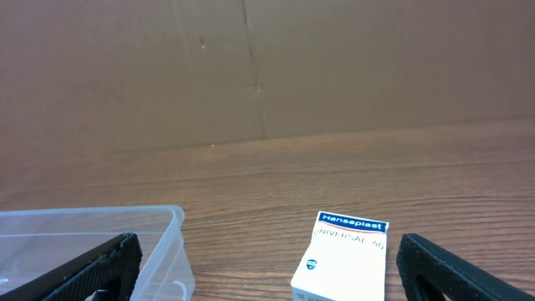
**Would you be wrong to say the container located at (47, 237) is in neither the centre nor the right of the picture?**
no

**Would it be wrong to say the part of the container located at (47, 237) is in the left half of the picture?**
no

